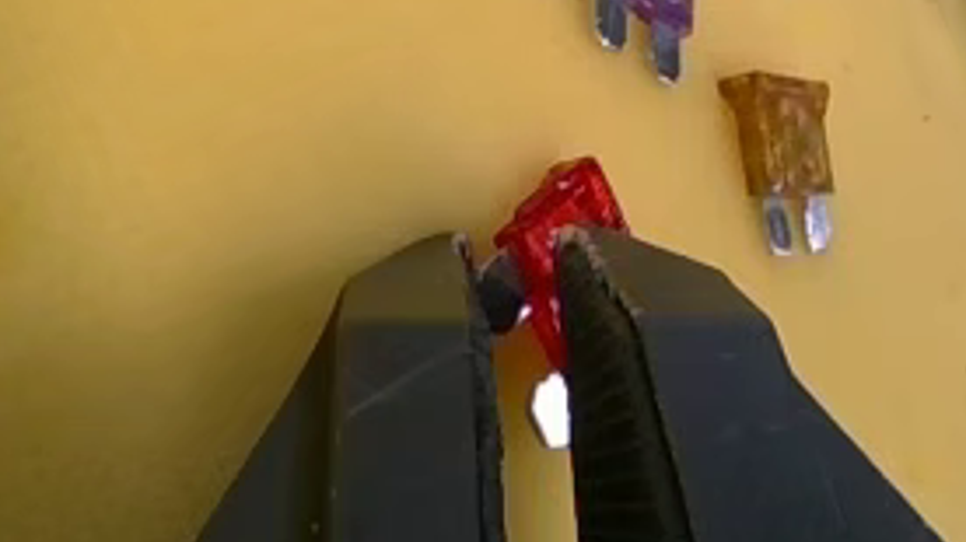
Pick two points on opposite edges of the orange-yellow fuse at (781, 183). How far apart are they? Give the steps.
Physical span ≈ 2.0 cm
Edges: (774, 76), (787, 254)
Span in pixels = √((787 − 774)² + (254 − 76)²) = 178 px
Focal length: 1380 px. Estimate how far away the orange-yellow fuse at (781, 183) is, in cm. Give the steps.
Depth = focal length × physical span ÷ span in pixels = 1380 × 2.0 ÷ 178 = 15.5 cm
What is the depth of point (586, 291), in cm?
9.3
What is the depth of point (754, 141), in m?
0.149
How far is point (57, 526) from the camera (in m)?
0.075
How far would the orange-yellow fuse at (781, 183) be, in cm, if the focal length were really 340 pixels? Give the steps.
Depth = focal length × physical span ÷ span in pixels = 340 × 2.0 ÷ 178 = 3.8 cm
